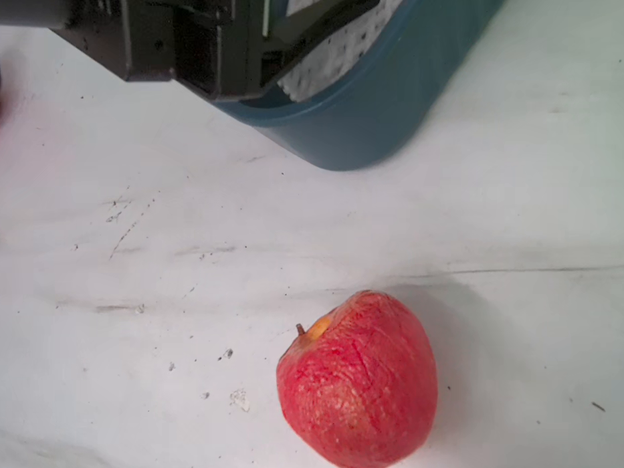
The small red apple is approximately 2.2 inches in width.
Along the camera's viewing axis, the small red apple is 5.7 inches out.
